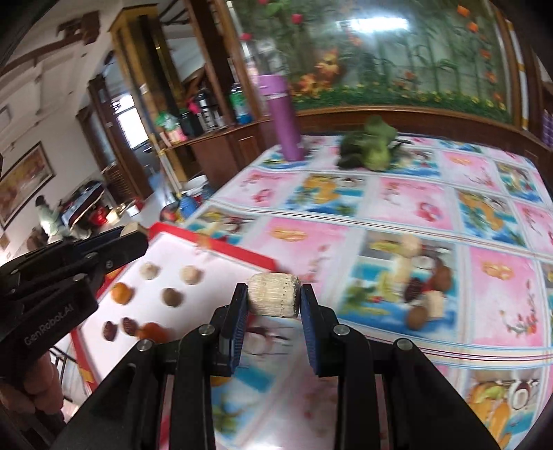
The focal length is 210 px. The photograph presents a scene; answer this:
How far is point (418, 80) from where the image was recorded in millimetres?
738

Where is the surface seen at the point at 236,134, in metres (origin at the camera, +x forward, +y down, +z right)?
(1.352, -0.694, -0.262)

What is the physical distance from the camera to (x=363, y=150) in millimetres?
339

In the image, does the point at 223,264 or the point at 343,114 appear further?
the point at 343,114

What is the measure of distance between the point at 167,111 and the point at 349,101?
5.412ft

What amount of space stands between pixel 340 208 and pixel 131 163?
3736 mm

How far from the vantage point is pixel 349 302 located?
0.621 feet

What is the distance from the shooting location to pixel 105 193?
2719mm

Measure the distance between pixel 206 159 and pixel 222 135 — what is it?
0.314 metres

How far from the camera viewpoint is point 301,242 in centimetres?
27.3

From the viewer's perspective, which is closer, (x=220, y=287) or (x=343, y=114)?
(x=220, y=287)

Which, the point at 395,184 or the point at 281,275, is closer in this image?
the point at 281,275

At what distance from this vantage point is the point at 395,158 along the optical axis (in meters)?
0.382

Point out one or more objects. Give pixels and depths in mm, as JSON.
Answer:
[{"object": "tray", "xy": [242, 253], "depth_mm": 249}]

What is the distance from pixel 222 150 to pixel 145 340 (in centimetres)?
155.7

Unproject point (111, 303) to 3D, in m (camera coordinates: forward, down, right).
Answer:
(0.252, 0.109, -0.257)

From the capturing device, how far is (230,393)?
146 millimetres

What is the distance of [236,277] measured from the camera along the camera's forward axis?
0.819ft
